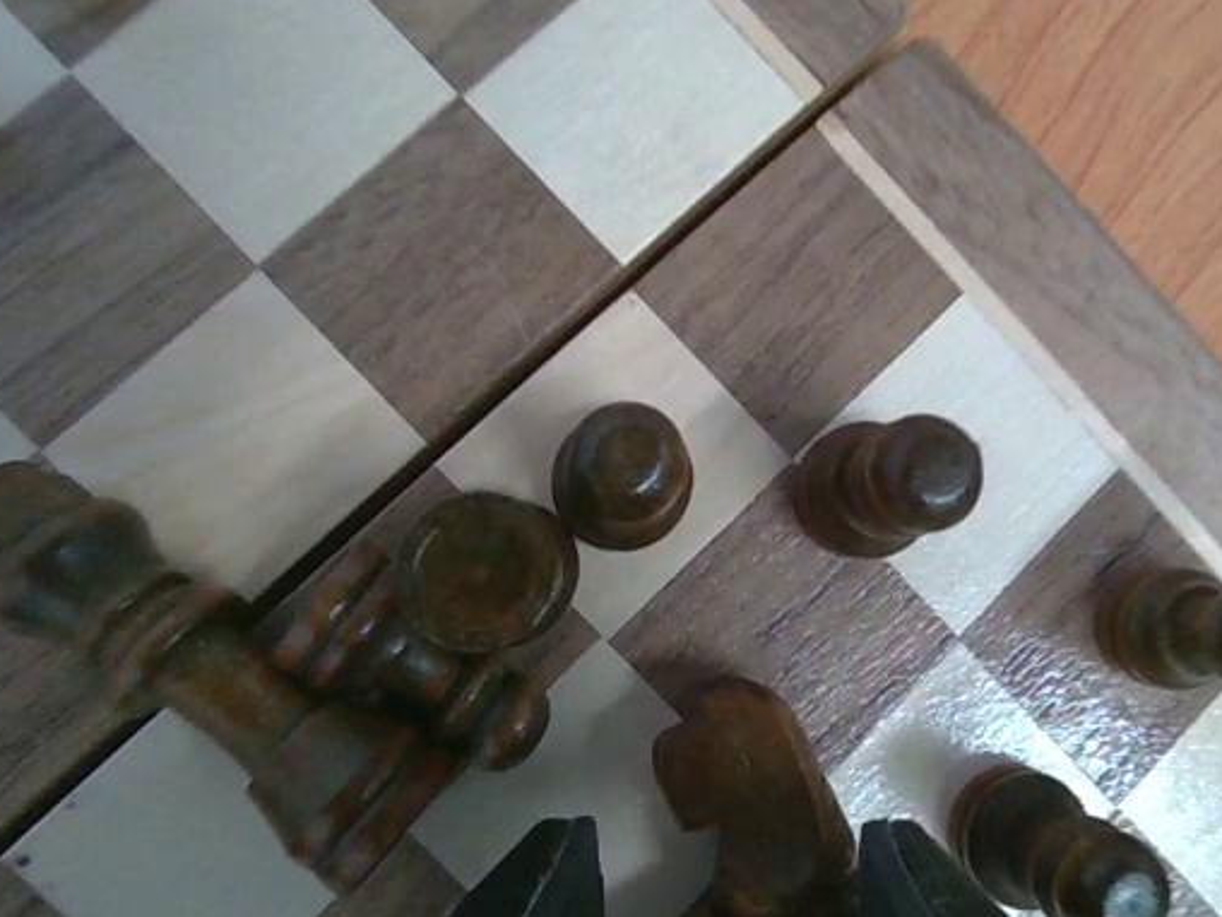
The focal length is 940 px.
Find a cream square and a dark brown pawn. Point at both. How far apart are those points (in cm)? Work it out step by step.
Cream square: at (244, 436), depth ≈ 10.4 cm
Dark brown pawn: at (881, 487), depth ≈ 8.9 cm
Offset in the image plane ≈ 6.9 cm
Depth offset = 10.4 - 8.9 = 1.5 cm
Total distance = √(offset in the image plane² + depth offset²) = √(6.9² + 1.5²) = 7.1 cm
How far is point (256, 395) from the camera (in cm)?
10.5
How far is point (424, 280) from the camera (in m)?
0.108
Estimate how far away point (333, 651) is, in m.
0.091
